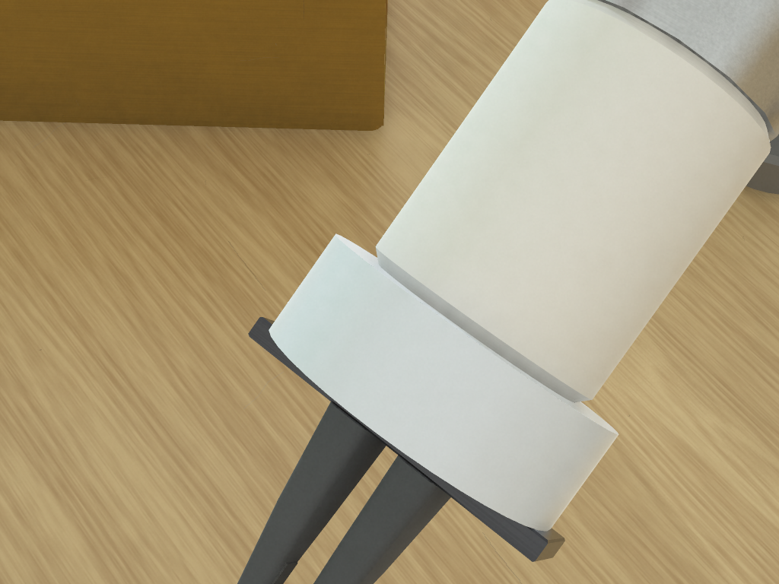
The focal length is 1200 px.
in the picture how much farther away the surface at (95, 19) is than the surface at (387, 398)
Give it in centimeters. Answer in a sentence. Subtracting the depth of the surface at (387, 398) from that of the surface at (95, 19) gives 44.6 cm.
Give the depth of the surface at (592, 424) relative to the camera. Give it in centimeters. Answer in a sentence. The range from the camera to the surface at (592, 424) is 26.2 cm.
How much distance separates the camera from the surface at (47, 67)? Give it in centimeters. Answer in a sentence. Measured from the camera, the surface at (47, 67) is 74.2 cm away.
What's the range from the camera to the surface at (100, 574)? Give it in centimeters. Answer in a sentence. The distance from the camera to the surface at (100, 574) is 63.2 cm.
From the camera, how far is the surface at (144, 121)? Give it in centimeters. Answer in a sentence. From where the picture was taken, the surface at (144, 121) is about 79.6 cm away.
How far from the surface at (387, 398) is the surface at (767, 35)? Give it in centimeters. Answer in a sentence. The estimated distance from the surface at (387, 398) to the surface at (767, 35) is 11.2 cm.
